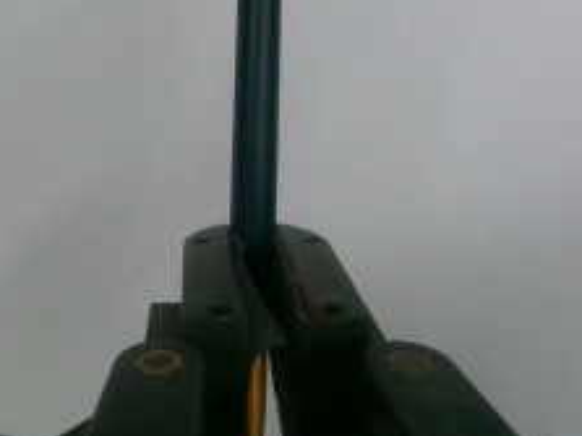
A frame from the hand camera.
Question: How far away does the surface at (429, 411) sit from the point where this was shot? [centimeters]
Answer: about 6.5 centimeters

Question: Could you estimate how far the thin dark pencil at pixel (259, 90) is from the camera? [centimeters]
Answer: about 10.0 centimeters

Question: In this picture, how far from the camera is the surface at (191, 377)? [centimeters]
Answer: about 6.7 centimeters

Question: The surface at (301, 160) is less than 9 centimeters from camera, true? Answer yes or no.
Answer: no

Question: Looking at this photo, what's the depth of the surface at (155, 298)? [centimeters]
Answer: about 18.2 centimeters

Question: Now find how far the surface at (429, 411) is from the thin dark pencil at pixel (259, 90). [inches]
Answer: about 2.4 inches

